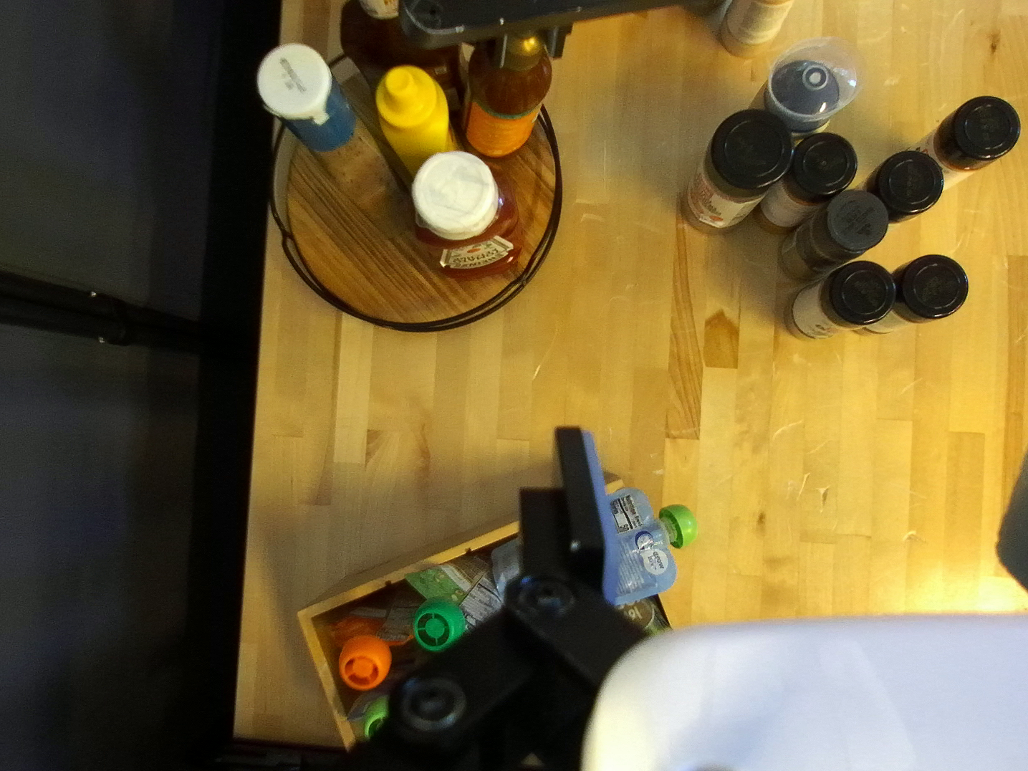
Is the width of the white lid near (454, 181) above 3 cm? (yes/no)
Yes
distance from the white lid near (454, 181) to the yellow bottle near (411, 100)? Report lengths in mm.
61 mm
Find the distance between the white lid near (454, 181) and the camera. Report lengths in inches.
18.7 in
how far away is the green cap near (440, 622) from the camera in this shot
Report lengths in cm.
48.0 cm
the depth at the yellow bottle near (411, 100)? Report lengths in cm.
48.1 cm
